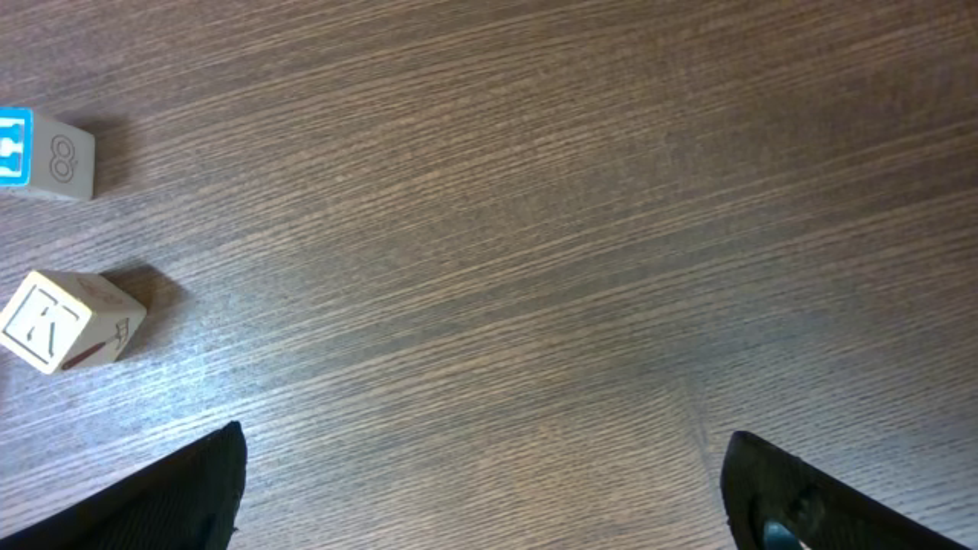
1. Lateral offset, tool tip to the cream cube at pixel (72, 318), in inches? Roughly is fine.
6 to the left
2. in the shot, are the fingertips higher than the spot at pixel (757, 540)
yes
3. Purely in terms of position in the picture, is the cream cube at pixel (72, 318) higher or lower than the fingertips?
higher
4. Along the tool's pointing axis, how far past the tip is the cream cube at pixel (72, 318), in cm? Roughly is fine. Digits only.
9
